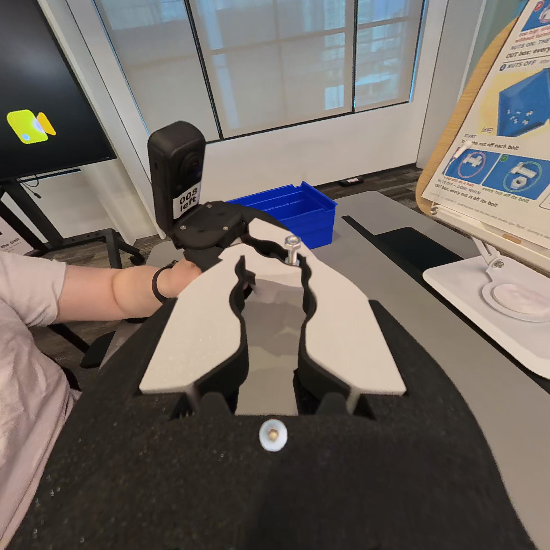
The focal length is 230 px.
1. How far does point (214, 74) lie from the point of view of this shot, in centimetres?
224.9 centimetres
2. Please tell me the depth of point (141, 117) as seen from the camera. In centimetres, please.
226.0 centimetres
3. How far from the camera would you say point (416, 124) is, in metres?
2.861 metres
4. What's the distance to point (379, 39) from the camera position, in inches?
93.6 inches
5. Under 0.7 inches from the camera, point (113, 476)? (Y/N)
N
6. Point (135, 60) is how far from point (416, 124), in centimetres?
311.0 centimetres
